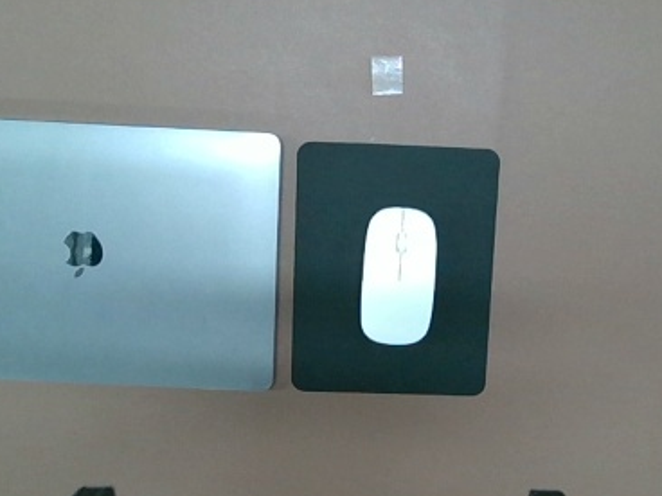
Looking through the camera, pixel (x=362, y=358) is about 58.1 cm away.
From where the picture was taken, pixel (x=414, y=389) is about 58.3 cm away.
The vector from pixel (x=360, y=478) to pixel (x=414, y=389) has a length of 9.2 cm.
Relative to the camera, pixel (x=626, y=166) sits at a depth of 55.5 cm.
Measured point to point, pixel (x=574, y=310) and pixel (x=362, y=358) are 18.2 cm apart.
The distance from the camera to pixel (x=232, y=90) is 55.5 cm.
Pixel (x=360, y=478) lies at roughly 59.7 cm from the camera.
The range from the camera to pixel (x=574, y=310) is 57.3 cm.
